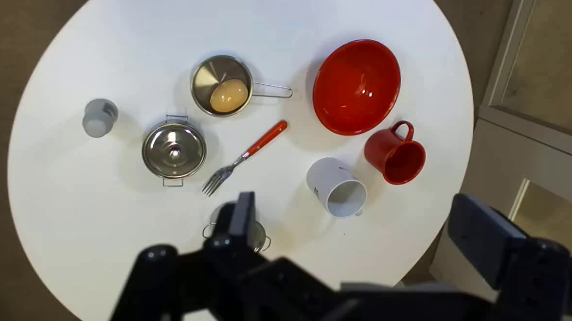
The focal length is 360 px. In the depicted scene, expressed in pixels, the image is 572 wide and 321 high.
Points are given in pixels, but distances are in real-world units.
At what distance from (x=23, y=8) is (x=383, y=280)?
128.8cm

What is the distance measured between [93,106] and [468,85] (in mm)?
681

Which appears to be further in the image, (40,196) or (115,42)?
(40,196)

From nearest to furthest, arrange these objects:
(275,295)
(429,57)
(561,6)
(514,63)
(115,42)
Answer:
(275,295), (115,42), (429,57), (561,6), (514,63)

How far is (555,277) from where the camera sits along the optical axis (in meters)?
0.094

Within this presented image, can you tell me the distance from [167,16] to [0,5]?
893mm

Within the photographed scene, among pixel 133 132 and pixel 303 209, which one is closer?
pixel 133 132

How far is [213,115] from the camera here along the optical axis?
568 millimetres

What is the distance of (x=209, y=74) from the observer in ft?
1.804

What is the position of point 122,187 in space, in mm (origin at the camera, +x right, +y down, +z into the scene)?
(-275, 46, 598)

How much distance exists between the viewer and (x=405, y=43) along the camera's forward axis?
2.108 ft

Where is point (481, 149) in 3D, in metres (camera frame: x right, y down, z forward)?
(0.900, -0.051, 1.648)

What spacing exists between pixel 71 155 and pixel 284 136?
34.4 cm

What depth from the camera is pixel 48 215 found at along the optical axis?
0.581 meters

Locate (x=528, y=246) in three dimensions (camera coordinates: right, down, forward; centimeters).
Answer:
(7.8, 2.8, 11.5)

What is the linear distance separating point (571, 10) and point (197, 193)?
5.105 feet

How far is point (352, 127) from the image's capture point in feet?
2.085

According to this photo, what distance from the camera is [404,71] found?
66.3cm

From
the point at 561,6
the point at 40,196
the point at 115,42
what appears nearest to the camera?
the point at 115,42

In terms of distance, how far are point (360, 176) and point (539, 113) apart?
120.5 centimetres

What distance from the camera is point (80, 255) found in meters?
0.623

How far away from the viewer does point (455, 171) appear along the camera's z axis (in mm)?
802

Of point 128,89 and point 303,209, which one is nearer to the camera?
point 128,89
